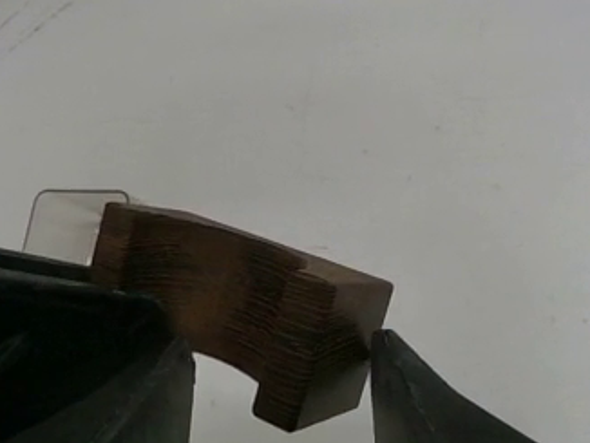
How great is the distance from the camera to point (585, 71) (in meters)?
0.394

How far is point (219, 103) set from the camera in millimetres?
497

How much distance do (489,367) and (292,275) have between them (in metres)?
0.261

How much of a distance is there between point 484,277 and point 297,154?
0.144 m

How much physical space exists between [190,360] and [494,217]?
0.941 ft

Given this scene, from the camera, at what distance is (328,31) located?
0.476 m

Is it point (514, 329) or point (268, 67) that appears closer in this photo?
point (514, 329)

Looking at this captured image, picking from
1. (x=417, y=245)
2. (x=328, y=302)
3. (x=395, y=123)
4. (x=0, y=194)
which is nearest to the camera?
(x=328, y=302)

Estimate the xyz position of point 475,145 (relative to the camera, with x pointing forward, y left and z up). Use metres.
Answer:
(0.408, -0.103, 0.043)

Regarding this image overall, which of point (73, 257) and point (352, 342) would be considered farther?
point (73, 257)

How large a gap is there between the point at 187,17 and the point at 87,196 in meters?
0.151

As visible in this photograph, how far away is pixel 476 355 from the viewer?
1.225ft

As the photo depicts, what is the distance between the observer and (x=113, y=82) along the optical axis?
21.59 inches

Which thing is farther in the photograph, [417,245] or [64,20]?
[64,20]

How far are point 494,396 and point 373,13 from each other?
251mm

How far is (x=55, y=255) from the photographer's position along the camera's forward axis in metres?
0.501

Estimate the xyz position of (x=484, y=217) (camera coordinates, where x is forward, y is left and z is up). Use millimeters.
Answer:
(394, -104, 2)

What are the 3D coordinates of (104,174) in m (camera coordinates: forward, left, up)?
(0.526, 0.139, 0.034)

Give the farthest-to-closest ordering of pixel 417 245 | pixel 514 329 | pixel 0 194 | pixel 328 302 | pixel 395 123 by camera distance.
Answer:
pixel 0 194 > pixel 395 123 > pixel 417 245 > pixel 514 329 > pixel 328 302

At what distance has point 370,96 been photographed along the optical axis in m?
0.448

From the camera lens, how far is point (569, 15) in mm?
407

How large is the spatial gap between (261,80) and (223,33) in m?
0.055

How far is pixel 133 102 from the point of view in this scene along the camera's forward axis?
0.534 metres
